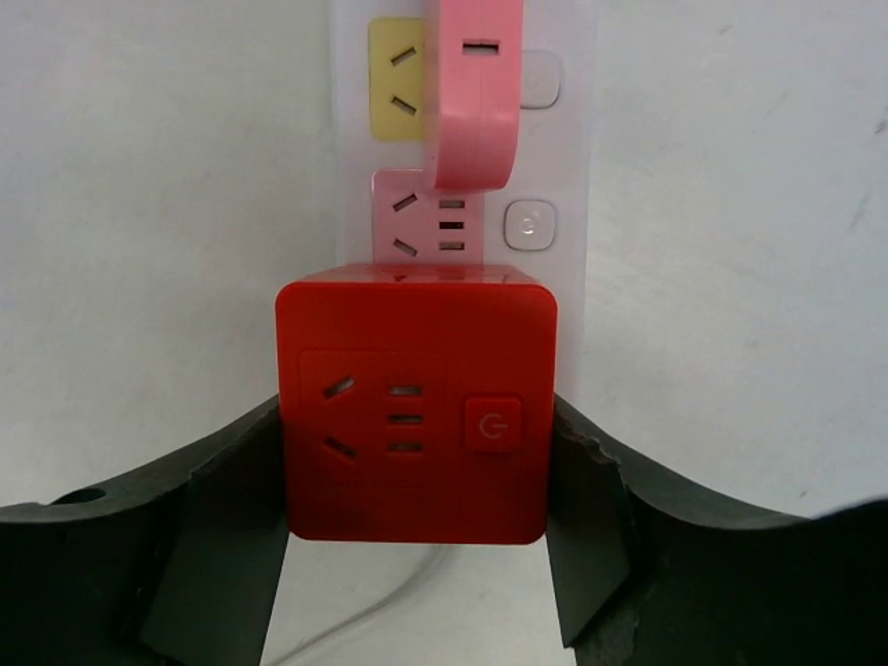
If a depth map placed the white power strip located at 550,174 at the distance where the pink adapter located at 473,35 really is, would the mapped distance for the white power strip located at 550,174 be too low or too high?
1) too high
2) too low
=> 2)
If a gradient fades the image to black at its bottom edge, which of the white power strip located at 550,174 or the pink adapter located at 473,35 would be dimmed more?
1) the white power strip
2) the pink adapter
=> 1)
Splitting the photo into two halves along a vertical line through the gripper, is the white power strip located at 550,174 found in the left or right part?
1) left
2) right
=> 2)
